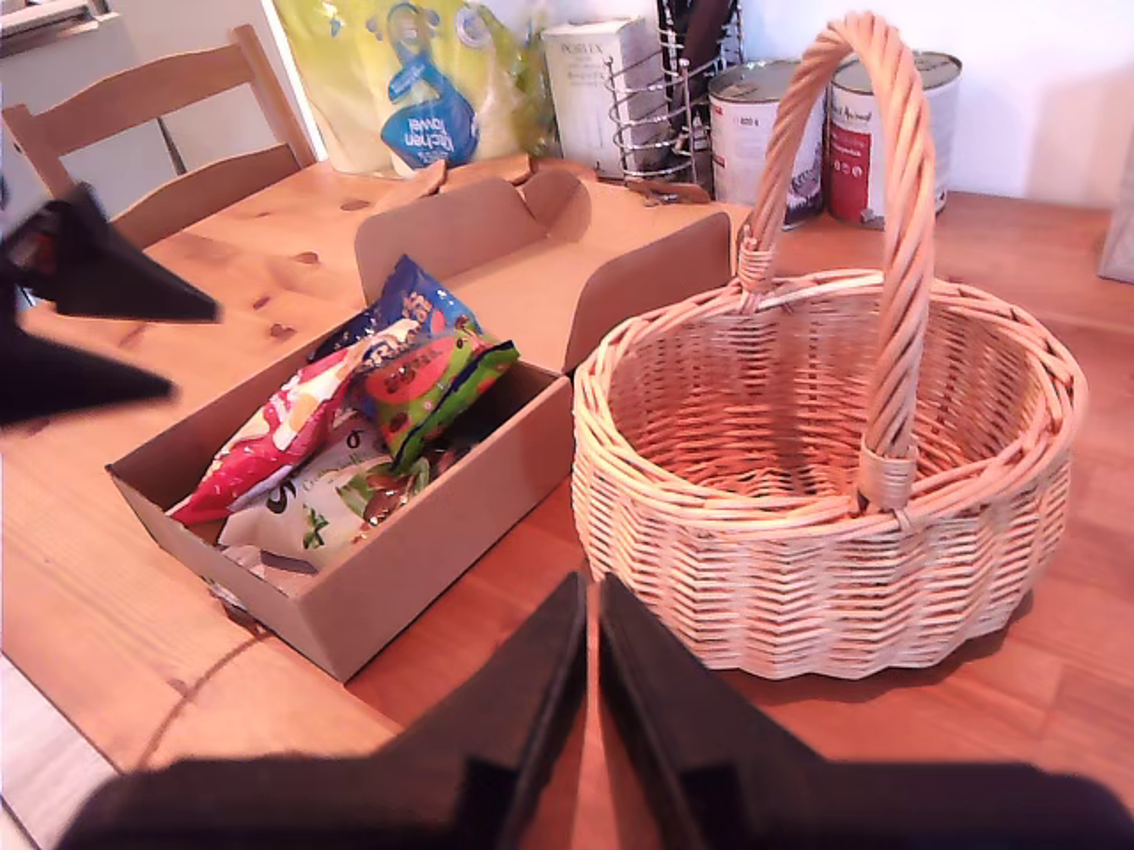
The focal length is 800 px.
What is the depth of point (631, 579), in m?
0.347
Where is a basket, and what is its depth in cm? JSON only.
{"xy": [824, 459], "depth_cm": 46.3}
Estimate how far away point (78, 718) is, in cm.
42.0
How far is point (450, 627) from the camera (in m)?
0.426
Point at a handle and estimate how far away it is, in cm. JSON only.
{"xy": [888, 459], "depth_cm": 27.2}
